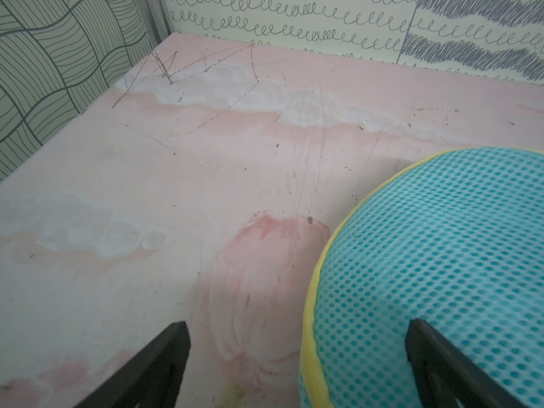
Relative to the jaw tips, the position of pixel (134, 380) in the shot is lower.
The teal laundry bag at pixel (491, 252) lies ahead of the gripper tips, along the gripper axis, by 1 inch.
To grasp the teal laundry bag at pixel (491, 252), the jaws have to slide right.
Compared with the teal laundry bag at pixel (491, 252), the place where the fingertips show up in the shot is lower.
